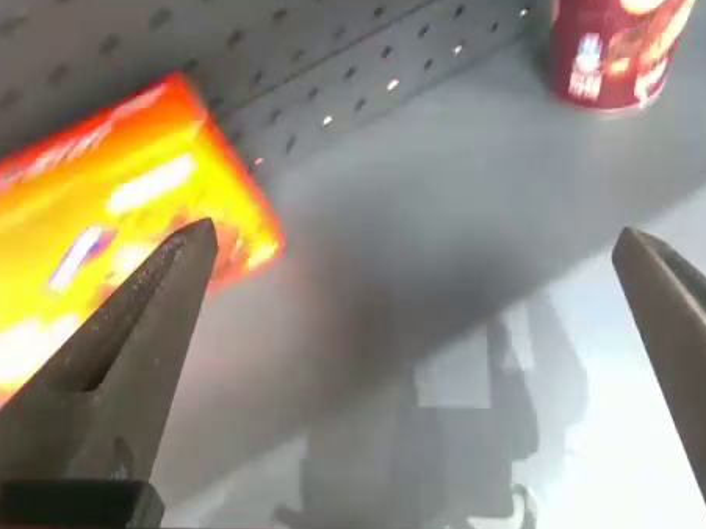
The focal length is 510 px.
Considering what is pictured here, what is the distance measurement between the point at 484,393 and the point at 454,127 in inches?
6.59

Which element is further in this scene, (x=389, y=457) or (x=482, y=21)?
(x=482, y=21)

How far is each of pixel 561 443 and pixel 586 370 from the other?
0.119 feet

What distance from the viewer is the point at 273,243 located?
29.5cm

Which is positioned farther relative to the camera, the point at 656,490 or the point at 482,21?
the point at 482,21

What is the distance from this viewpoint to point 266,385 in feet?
0.862

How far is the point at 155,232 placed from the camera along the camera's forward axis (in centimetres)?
25.3

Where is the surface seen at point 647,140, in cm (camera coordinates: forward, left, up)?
(28.9, -16.7, 7.1)

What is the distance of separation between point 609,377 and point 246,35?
0.778 ft

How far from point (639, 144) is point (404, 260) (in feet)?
0.492

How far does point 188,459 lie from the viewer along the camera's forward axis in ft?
0.827

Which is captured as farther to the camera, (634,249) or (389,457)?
(389,457)

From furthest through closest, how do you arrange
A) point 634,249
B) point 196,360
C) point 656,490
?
point 196,360 > point 656,490 > point 634,249

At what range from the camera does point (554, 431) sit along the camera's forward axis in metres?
0.222

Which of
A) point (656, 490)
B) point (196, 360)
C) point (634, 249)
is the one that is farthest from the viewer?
point (196, 360)

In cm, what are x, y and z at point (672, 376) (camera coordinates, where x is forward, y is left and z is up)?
(10.0, -6.4, -2.2)

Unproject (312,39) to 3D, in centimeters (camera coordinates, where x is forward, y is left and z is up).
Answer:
(27.9, 2.1, 11.9)

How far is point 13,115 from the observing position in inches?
9.25

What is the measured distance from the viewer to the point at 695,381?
92 millimetres

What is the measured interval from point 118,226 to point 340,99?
0.485 ft

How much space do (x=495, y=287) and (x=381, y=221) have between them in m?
0.076

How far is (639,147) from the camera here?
28.8cm

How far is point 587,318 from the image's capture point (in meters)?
0.245
